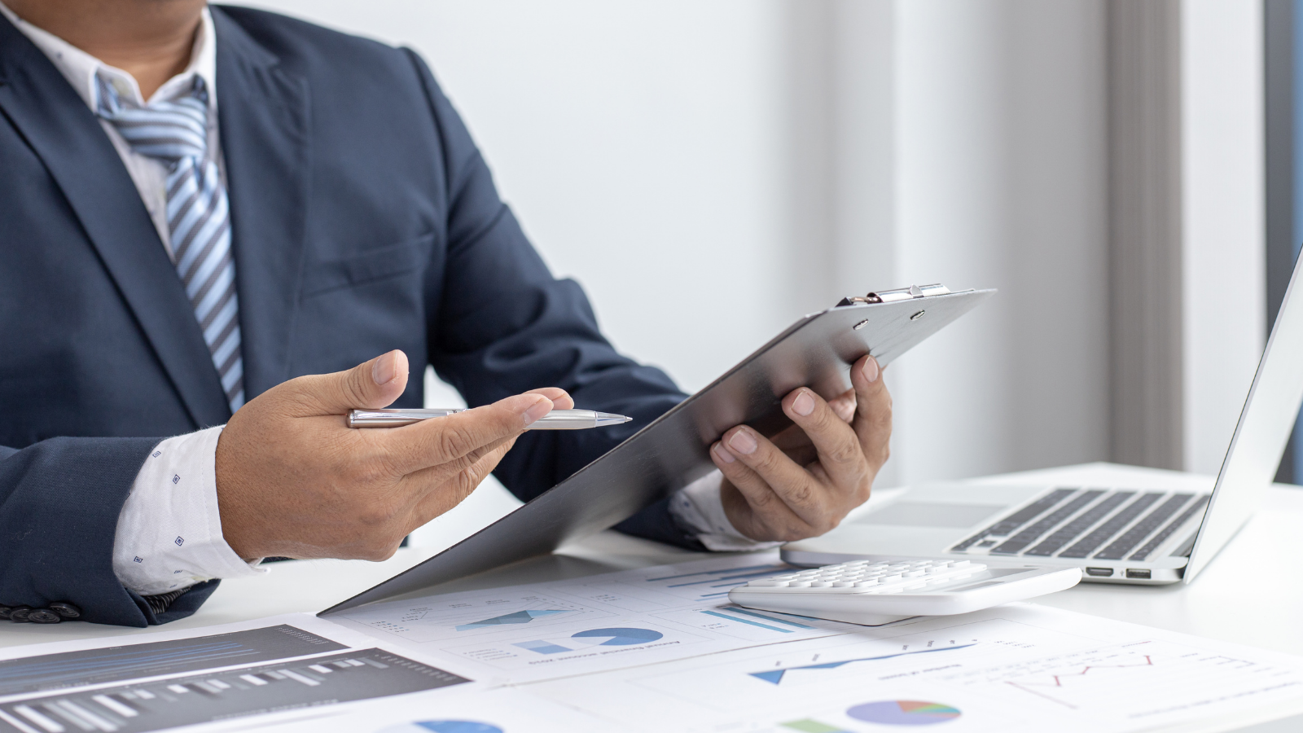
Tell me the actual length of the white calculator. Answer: 15.4 centimeters.
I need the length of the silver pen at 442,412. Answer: 12.0 centimeters.
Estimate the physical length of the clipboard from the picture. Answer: 34.6 centimeters.
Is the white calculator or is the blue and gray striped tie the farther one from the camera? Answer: The blue and gray striped tie.
